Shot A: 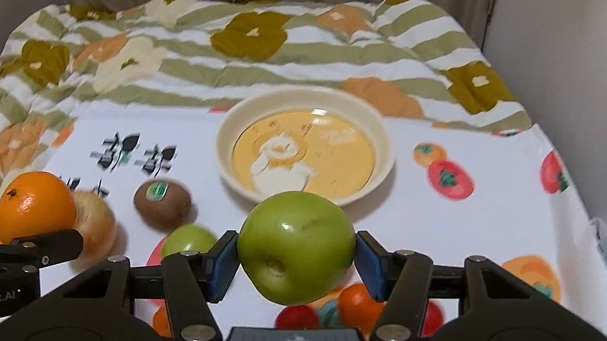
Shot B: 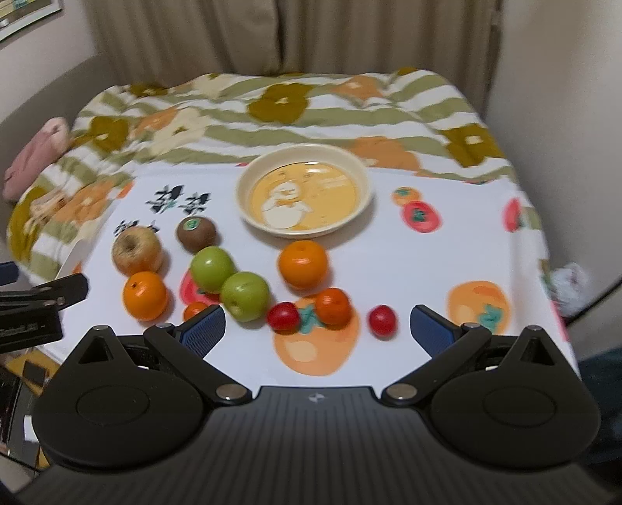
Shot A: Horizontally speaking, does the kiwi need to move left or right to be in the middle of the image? right
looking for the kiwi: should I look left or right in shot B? left
